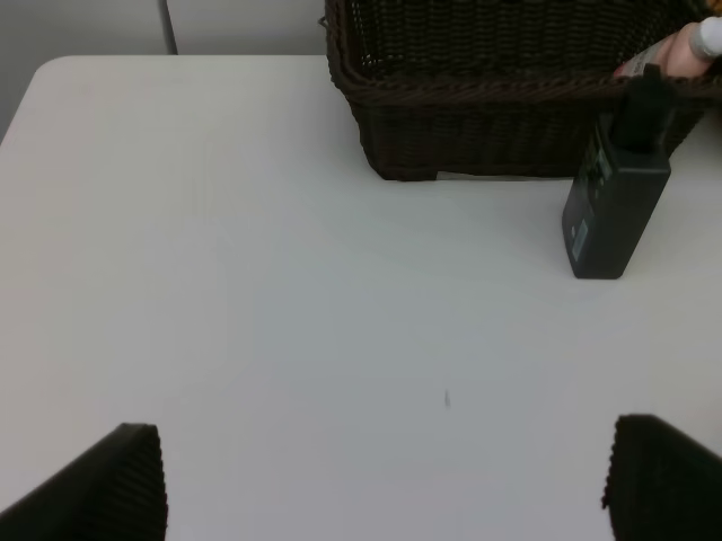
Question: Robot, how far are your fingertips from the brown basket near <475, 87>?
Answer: Approx. 37.3 cm.

